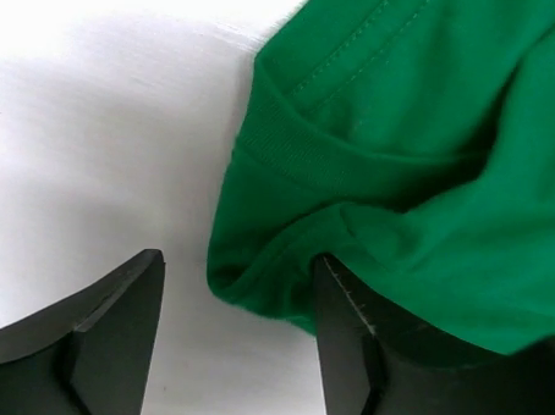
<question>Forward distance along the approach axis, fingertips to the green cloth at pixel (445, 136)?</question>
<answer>0.020 m</answer>
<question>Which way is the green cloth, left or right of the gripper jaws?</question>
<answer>right</answer>
